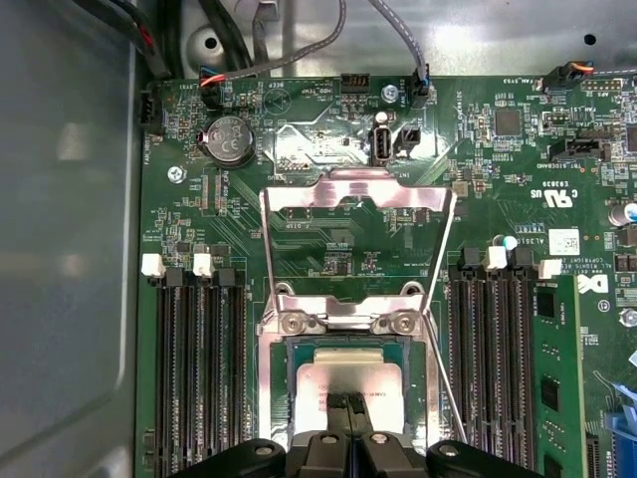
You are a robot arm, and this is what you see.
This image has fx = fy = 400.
- distance from camera to the cpu cover near (354, 190) (cm): 12.0
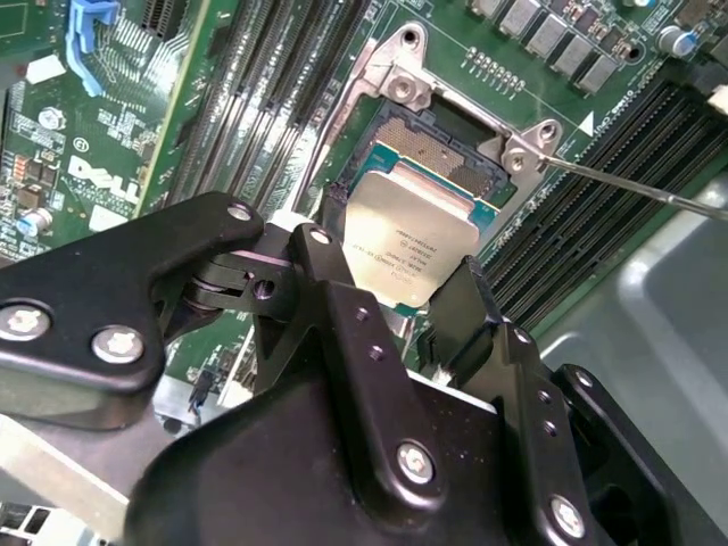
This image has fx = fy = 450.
- distance from camera to the spot at pixel (198, 89) (cm): 13.2
